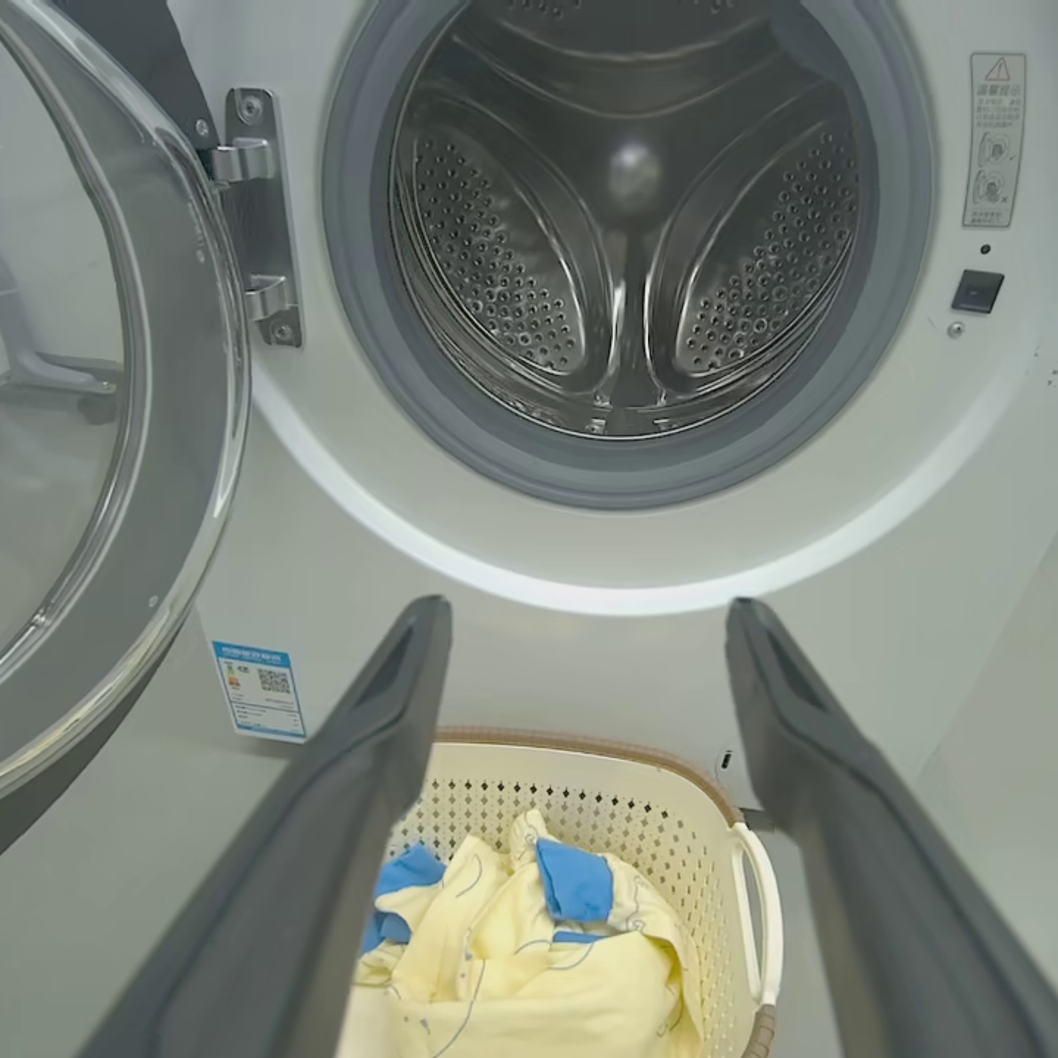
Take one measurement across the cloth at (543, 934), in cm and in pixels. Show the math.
True size ≈ 18.1 cm
Edges: (410, 934), (688, 934)
Apparent size = 688 - 410 = 278 px
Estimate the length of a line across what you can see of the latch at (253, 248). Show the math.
True size ≈ 13.4 cm
Edges: (235, 90), (264, 339)
Apparent size = sqrt((264 - 235)^2 + (339 - 90)^2) = 251 px
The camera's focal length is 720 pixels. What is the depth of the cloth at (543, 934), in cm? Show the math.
Depth = focal length * true size / apparent size = 720 * 18.1 / 278 = 46.9 cm
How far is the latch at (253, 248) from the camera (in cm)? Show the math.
Depth = focal length * true size / apparent size = 720 * 13.4 / 251 = 38.4 cm
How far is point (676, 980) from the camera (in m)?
0.45
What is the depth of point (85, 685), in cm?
26.6
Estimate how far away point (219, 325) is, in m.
0.30
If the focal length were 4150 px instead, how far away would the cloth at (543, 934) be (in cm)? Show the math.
Depth = focal length * true size / apparent size = 4150 * 18.1 / 278 = 270.2 cm
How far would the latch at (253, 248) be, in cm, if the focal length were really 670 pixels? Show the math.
Depth = focal length * true size / apparent size = 670 * 13.4 / 251 = 35.8 cm
